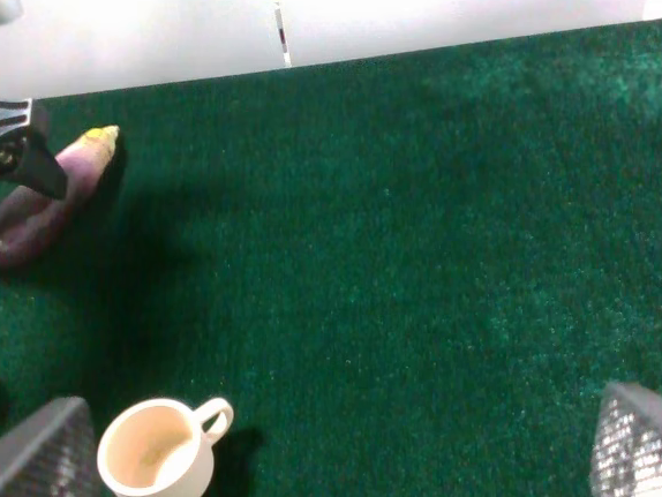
What's the as-the-crow-flies distance from the surface at (254, 107) to the surface at (205, 70)? (Unit: centimeters) Digits only.
Answer:
10.0
What's the depth to the surface at (508, 447)? (Unit: centimeters) Digits only.
Answer:
39.9
Range to the eggplant? (Unit: centimeters) Digits only.
Answer:
53.6
